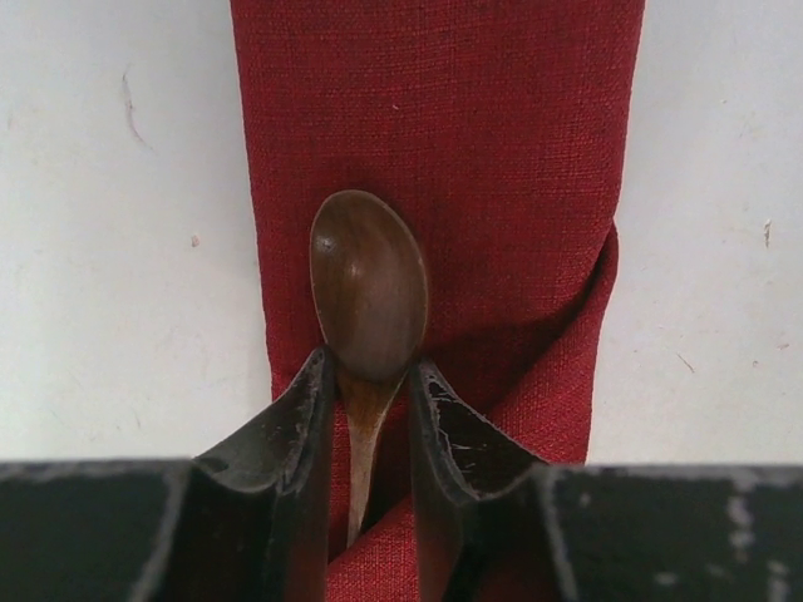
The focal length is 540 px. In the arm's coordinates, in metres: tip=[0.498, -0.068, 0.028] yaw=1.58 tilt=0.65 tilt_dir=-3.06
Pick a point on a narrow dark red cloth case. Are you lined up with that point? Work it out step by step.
Narrow dark red cloth case: pixel (441, 124)
Where the gripper would land if lowered vertically: (378, 367)
Gap right in the picture ≈ 0.016 m
Gap up in the picture ≈ 0.063 m
Picture right, in the arm's axes = (cos(yaw), sin(yaw)) = (cos(1.58), sin(1.58)) = (-0.009, 1.000)
Picture up, in the arm's axes = (-sin(yaw), cos(yaw)) = (-1.000, -0.009)
Move = gap right × picture right + gap up × picture up = 0.016 × (-0.009, 1.000) + 0.063 × (-1.000, -0.009) = (-0.063, 0.015) m
New position = tip + move = (0.498, -0.068) + (-0.063, 0.015) = (0.435, -0.053) m
Length of the move = √((-0.063)² + 0.015²) = 0.065 m
Lined up (within 0.02 m)? 0.065 ≥ 0.02, so no
